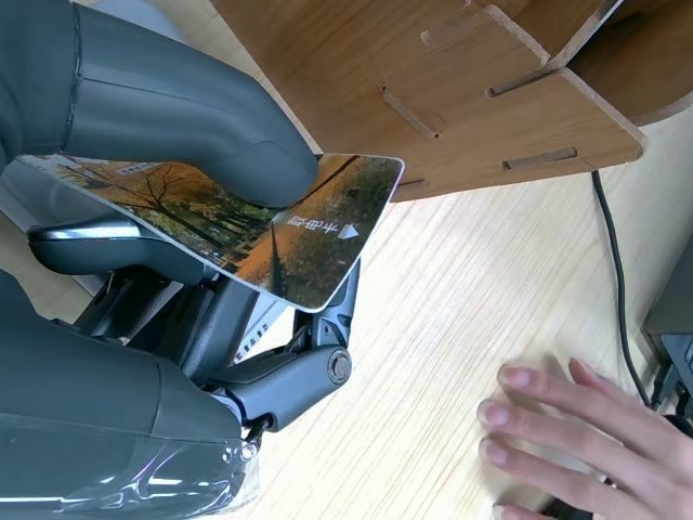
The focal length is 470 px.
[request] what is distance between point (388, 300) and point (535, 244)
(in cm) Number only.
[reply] 12.8
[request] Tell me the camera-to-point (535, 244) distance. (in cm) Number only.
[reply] 32.3
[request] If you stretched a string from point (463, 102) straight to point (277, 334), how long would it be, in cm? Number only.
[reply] 12.5
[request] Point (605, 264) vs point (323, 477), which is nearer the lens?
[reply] point (323, 477)
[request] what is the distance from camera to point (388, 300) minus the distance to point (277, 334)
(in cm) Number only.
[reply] 4.2
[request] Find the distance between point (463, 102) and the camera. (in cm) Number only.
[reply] 15.3
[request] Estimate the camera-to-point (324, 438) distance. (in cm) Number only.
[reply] 23.3
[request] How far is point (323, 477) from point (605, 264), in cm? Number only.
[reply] 27.0
